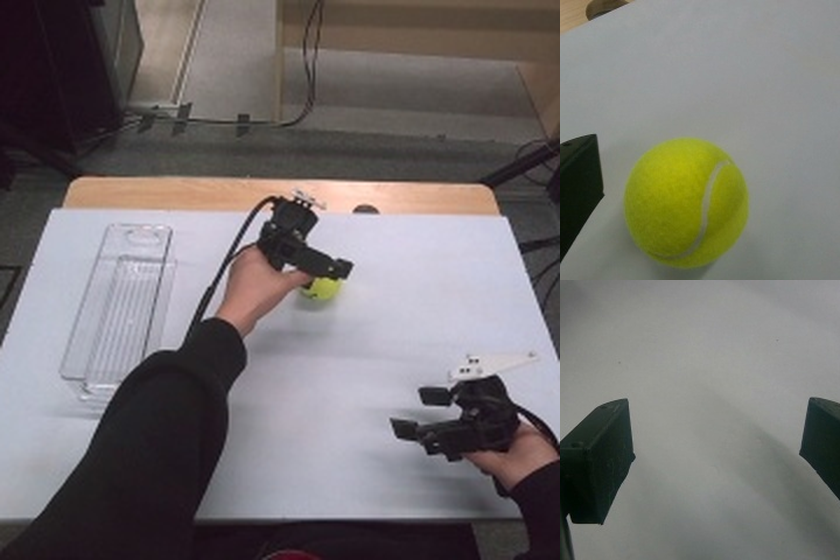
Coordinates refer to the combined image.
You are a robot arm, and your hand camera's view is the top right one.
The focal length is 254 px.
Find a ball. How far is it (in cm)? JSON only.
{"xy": [685, 203], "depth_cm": 10.6}
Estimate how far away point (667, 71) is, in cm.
21.4
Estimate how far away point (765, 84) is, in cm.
23.1
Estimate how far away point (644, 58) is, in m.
0.214
